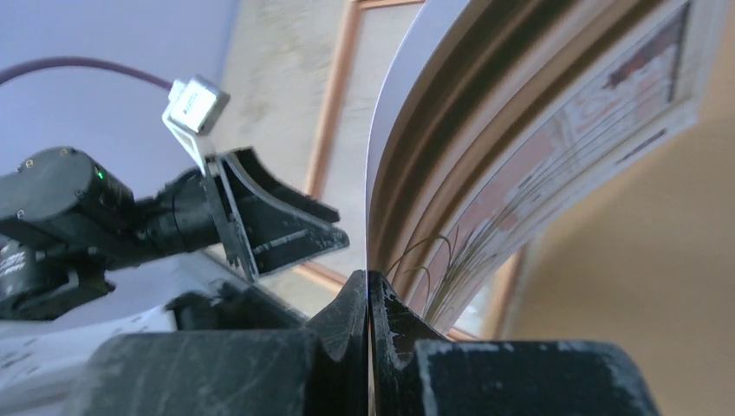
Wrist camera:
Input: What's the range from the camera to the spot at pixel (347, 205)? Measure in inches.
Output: It's roughly 21.7 inches from the lens.
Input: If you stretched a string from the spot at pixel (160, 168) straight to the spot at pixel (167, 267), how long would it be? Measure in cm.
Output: Around 22.6 centimetres.
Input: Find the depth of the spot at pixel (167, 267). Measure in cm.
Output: 83.7 centimetres, roughly.
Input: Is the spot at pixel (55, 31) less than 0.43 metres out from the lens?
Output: nope
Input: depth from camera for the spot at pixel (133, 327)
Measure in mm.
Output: The depth is 533 millimetres.
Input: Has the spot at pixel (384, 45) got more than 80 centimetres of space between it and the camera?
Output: nope
